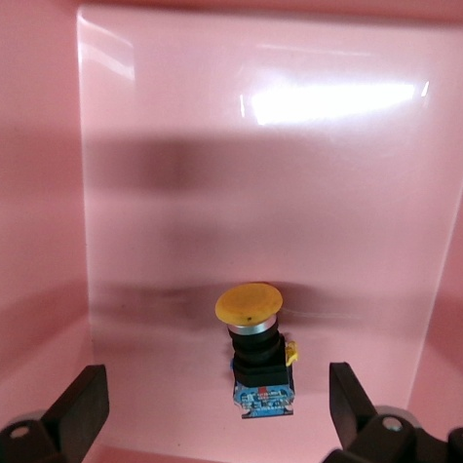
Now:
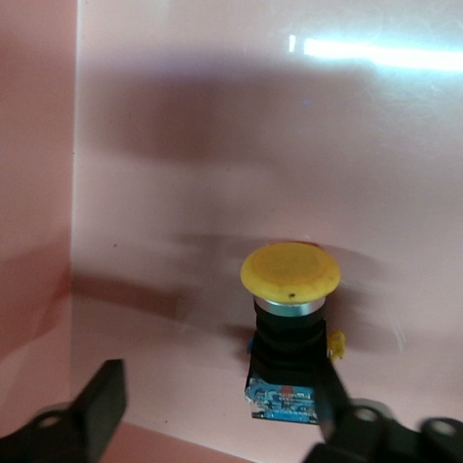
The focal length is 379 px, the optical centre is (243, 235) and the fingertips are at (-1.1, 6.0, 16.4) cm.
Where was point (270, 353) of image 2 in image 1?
[245, 364]
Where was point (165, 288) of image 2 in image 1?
[164, 333]
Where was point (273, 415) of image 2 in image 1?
[257, 413]
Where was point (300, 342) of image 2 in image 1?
[265, 352]
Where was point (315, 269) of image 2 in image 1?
[263, 298]
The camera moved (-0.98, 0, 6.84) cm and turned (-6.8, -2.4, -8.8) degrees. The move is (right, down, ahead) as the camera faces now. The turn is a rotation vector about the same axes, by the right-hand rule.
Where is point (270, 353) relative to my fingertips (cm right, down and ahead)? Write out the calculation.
Match in image 1: (245, 364)
Lens distortion: small
Corrected for the turn = (245, 364) rotated by (6.8, 2.4, 8.8) degrees = (245, 316)
Parallax in y = 316 − 353 = -37 px
Pixels from centre = 316 − 235 = 81 px
Depth = (focal length × move down − pixels from centre × move ahead) / parallax = (379 × 0 − 81 × 6.84) / (-37) = (0 − 554.04) / (-37) = -554.04 / (-37) = 15.0 cm
Right of the camera = (x − centre x) × depth / focal length = (270 − 243) × 15.0 / 379 = 1.1 cm
Down from the camera = (y − centre y) × depth / focal length = (353 − 235) × 15.0 / 379 = 4.7 cm
From the fingertips = (right, down, depth) − fingertips = (1.1, 4.7, 15.0) − (-1.1, 6.0, 16.4) = (2.2, -1.3, -1.4) cm
If I closed now, would that point be between the fingertips? maybe
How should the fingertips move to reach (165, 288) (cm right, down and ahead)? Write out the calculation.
Match in image 1: (164, 333)
Lens distortion: small
Corrected for the turn = (164, 333) rotated by (6.8, 2.4, 8.8) degrees = (172, 274)
Parallax in y = 274 − 288 = -14 px
Pixels from centre = 274 − 235 = 39 px
Depth = (focal length × move down − pixels from centre × move ahead) / parallax = (379 × 0 − 39 × 6.84) / (-14) = (0 − 266.76) / (-14) = -266.76 / (-14) = 19.1 cm
Right of the camera = (x − centre x) × depth / focal length = (165 − 243) × 19.1 / 379 = -3.9 cm
Down from the camera = (y − centre y) × depth / focal length = (288 − 235) × 19.1 / 379 = 2.7 cm
From the fingertips = (right, down, depth) − fingertips = (-3.9, 2.7, 19.1) − (-1.1, 6.0, 16.4) = (-2.8, -3.3, 2.7) cm
If I closed now, would that point be between the fingertips? no
